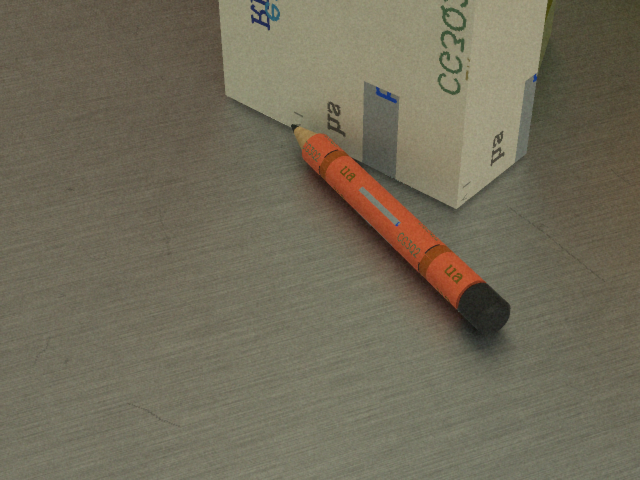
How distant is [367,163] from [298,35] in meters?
0.045

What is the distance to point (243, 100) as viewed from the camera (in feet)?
1.200

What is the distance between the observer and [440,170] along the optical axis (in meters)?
0.318

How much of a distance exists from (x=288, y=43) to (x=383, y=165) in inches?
1.88

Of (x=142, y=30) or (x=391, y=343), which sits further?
(x=142, y=30)

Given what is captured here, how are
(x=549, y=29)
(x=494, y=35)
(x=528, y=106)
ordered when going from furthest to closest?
(x=549, y=29), (x=528, y=106), (x=494, y=35)

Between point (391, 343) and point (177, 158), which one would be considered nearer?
point (391, 343)

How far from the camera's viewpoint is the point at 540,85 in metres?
0.376

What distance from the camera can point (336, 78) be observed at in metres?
0.329

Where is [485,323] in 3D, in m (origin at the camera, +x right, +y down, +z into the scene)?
(0.042, 0.021, 0.277)

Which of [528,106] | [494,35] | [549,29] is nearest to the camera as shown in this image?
[494,35]

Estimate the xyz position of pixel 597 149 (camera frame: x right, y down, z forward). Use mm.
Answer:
(88, -29, 346)

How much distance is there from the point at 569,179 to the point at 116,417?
157mm

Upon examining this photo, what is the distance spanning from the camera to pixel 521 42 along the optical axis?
0.308m

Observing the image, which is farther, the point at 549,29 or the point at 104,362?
the point at 549,29

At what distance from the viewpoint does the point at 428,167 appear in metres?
0.321

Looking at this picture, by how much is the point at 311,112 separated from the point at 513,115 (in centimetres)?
6.4

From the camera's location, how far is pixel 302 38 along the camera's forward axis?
33.0 centimetres

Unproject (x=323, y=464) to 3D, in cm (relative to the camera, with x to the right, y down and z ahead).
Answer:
(0.1, 5.2, 25.0)

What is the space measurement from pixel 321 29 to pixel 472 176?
0.204ft

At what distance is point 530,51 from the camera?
31.5 cm

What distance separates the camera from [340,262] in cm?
30.5

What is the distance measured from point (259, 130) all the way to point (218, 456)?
0.135 meters
